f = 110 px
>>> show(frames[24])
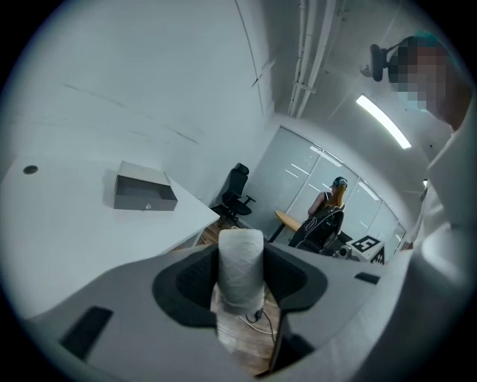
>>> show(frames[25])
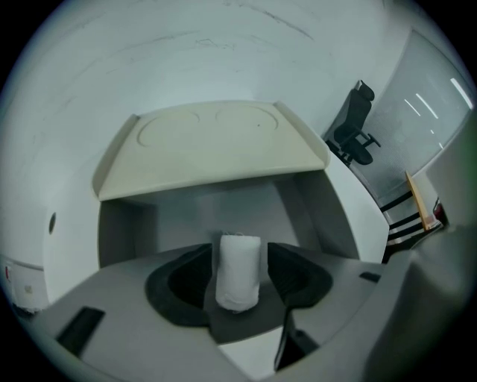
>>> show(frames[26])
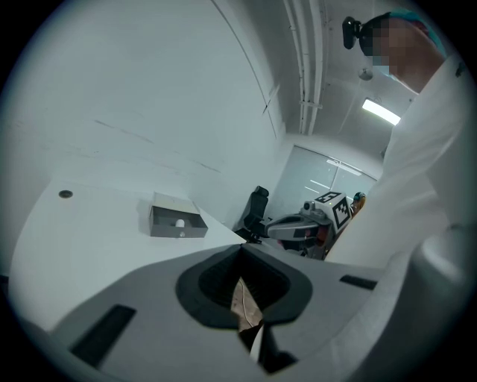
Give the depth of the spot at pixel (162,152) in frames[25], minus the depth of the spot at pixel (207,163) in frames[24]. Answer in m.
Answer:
-1.21
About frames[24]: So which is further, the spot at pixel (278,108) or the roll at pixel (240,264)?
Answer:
spot at pixel (278,108)
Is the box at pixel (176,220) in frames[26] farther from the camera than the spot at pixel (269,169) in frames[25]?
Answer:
yes
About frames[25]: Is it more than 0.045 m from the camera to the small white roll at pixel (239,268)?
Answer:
yes
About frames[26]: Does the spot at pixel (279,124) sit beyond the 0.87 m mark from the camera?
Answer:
yes
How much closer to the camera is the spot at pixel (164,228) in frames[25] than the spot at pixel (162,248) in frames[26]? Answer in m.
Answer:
0.18
